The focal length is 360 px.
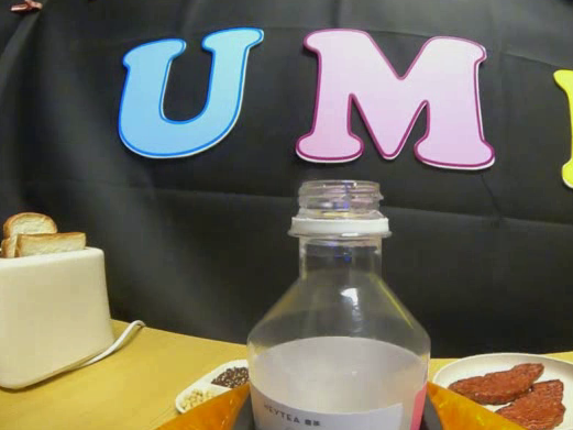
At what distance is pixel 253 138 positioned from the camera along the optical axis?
62.0 cm

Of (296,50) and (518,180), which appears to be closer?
(518,180)

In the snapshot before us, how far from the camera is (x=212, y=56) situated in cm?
64.8

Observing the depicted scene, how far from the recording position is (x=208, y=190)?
24.95 inches

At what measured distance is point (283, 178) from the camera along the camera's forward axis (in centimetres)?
60.6

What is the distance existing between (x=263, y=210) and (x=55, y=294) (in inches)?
14.44

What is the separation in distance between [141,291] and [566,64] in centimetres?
101.2

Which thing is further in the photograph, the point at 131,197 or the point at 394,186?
the point at 131,197

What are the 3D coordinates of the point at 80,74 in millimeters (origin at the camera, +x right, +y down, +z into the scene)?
(-527, -403, 726)

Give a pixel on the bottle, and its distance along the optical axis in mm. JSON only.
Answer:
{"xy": [339, 365], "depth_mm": 93}

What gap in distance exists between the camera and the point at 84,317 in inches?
15.83

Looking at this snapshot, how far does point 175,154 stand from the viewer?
65.2 centimetres

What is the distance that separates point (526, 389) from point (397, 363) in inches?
12.52

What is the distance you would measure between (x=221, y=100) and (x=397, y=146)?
0.33 meters

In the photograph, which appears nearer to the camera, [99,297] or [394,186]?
[99,297]

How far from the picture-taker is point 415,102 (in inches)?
22.21

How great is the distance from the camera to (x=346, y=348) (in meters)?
0.10

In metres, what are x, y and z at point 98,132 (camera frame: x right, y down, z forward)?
(-0.419, -0.210, 0.698)
